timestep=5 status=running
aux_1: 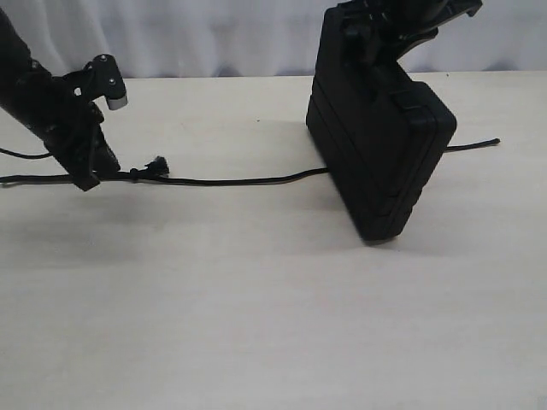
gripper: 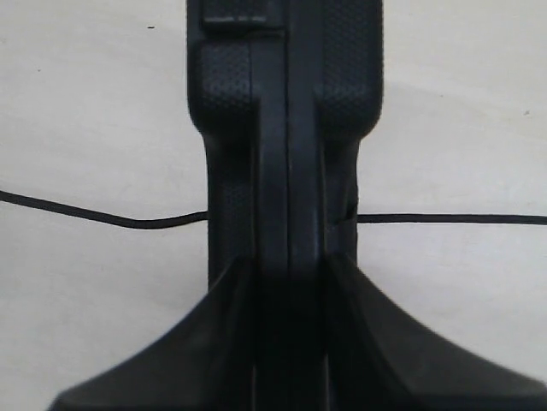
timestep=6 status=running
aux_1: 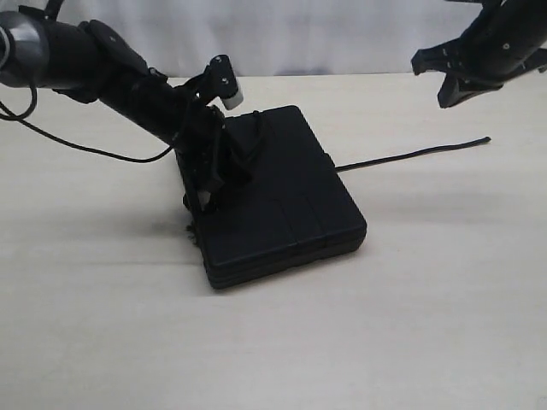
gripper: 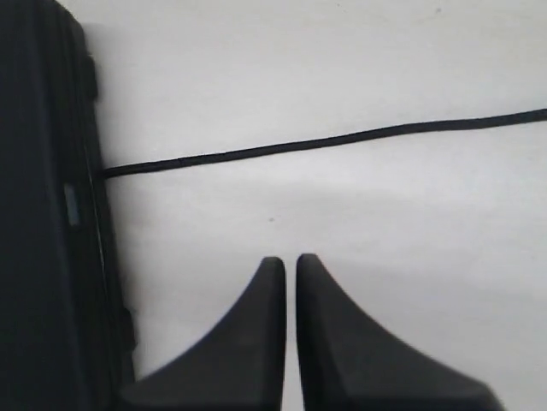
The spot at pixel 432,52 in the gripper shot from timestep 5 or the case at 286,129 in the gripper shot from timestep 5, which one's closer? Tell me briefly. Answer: I'd say the case at 286,129 in the gripper shot from timestep 5.
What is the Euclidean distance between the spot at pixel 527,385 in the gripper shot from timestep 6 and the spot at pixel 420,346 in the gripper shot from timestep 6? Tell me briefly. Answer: I get 2.7 inches.
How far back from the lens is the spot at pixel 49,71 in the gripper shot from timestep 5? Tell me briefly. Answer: I'd say 13.8 inches.
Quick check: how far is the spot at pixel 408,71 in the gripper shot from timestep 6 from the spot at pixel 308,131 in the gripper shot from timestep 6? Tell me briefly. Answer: Somewhere around 3.0 inches.
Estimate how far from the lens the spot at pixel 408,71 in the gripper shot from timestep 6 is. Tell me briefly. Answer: Roughly 11.2 inches from the viewpoint.
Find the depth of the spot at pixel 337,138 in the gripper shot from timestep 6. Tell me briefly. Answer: 11.3 inches.
